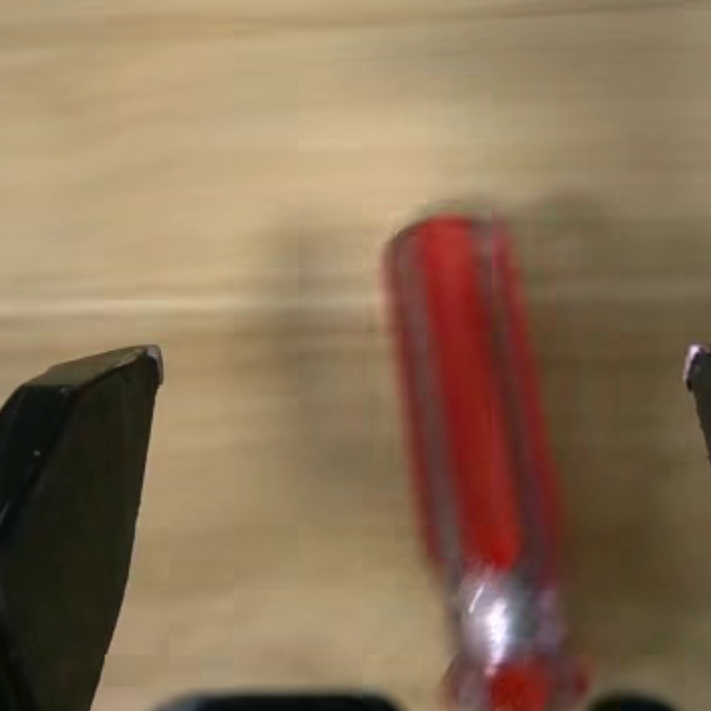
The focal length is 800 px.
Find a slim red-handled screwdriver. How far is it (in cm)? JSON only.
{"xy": [472, 399], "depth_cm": 13.2}
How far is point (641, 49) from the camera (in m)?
0.17
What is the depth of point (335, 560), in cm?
14.3
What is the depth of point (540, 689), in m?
0.12
